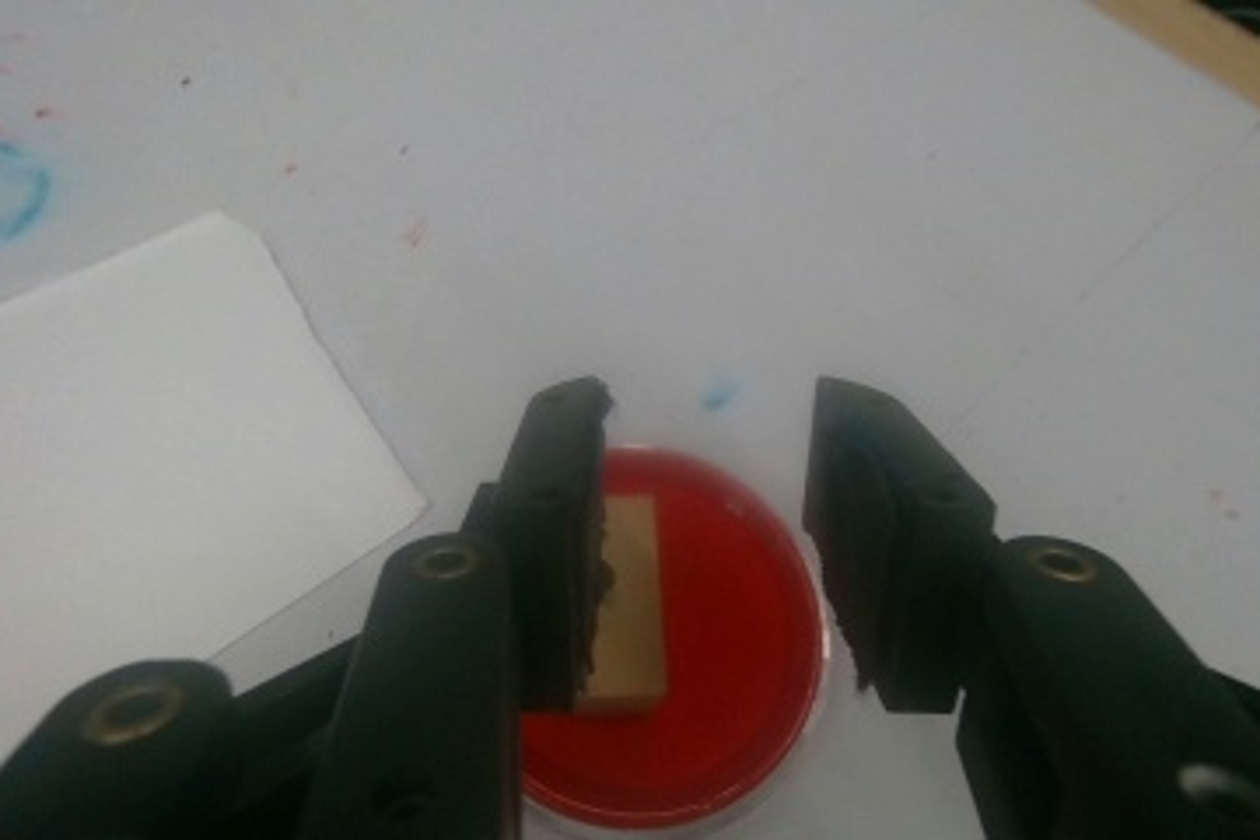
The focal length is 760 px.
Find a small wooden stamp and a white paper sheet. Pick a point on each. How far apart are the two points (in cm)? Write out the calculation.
Small wooden stamp: at (628, 593), depth: about 13.5 cm
White paper sheet: at (117, 435), depth: about 17.0 cm
Difference in the image plane: about 11.9 cm
Depth difference = 17.0 - 13.5 = 3.5 cm
Distance = sqrt(difference in the image plane^2 + depth difference^2) = sqrt(11.9^2 + 3.5^2) = 12.4 cm
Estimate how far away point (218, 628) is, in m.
0.153
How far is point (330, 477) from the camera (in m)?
0.172
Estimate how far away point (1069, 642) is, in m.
0.060
